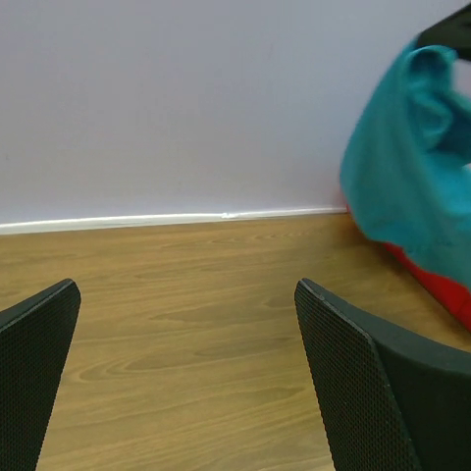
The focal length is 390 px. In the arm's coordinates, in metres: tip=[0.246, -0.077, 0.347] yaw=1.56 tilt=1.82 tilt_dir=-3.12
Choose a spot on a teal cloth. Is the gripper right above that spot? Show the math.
Teal cloth: at (437, 122)
Going straight down, the gripper lands: below the picture
Error right in the picture ≈ 0.217 m
Error up in the picture ≈ 0.224 m
Picture right, in the arm's axes = (cos(yaw), sin(yaw)) = (cos(1.56), sin(1.56)) = (0.011, 1.000)
Picture up, in the arm's axes = (-sin(yaw), cos(yaw)) = (-1.000, 0.011)
Move = error right * picture right + error up * picture up = 0.217 * (0.011, 1.000) + 0.224 * (-1.000, 0.011) = (-0.222, 0.219) m
New position = tip + move = (0.246, -0.077) + (-0.222, 0.219) = (0.024, 0.142) m
Length of the move = sqrt((-0.222)^2 + 0.219^2) = 0.312 m
Lined up (within 0.02 m)? 0.312 >= 0.02, so no
